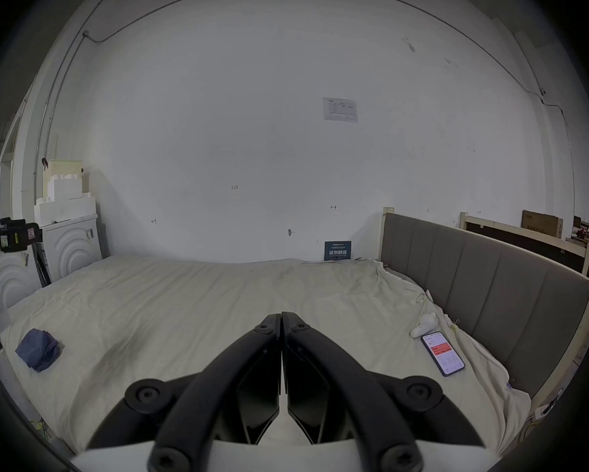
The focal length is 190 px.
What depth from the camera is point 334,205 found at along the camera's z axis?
1.151 metres

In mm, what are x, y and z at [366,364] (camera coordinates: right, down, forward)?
(184, 321, 391)

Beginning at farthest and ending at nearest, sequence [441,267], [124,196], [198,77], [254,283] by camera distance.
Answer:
[124,196], [198,77], [254,283], [441,267]

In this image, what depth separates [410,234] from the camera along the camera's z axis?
0.792 m

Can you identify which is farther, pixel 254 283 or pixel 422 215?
pixel 422 215

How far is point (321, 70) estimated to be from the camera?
3.111ft

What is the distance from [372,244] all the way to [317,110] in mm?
926

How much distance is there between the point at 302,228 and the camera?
1.173 m

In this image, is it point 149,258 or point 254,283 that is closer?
point 254,283

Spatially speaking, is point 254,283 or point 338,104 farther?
point 338,104

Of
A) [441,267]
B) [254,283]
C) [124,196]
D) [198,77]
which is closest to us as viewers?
[441,267]

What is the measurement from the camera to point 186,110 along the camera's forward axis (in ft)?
3.190

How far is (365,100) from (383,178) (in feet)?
1.787

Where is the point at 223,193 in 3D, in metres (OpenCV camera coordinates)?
(-0.439, -0.260, 1.111)

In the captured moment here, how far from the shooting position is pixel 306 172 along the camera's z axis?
1.105 metres

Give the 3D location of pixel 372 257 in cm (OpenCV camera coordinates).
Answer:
(52.8, 14.4, 122.7)

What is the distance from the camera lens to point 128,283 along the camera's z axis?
70.1 cm

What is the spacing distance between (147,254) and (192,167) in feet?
2.487

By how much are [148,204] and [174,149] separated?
0.439 m

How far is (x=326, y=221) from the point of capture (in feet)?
3.835

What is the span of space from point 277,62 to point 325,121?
1.796 ft

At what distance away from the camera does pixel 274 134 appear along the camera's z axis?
3.437ft

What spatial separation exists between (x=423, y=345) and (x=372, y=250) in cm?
84.4
